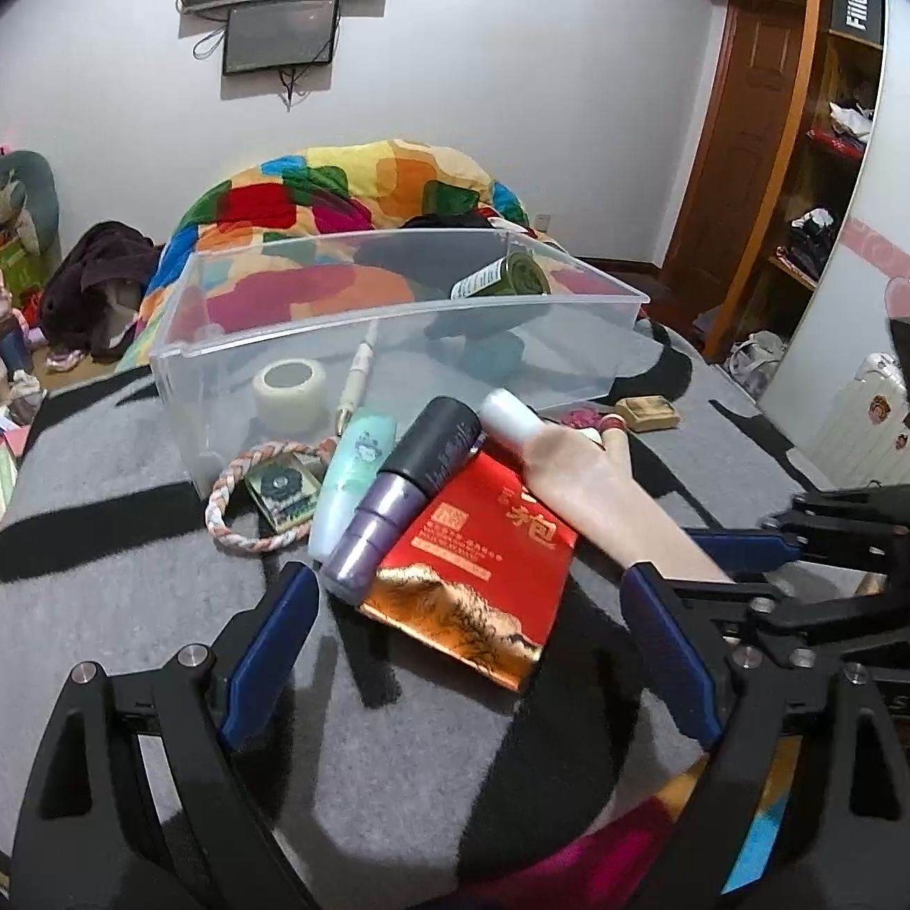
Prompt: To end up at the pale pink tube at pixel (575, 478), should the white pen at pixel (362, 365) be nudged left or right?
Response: Right.

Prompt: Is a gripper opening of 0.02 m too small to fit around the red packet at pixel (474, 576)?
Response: Yes.

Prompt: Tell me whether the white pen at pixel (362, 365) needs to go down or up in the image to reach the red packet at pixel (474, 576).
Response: Down.

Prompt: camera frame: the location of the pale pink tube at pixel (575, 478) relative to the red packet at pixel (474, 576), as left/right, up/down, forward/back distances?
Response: 0.041 m to the right, then 0.027 m up, then 0.043 m forward.

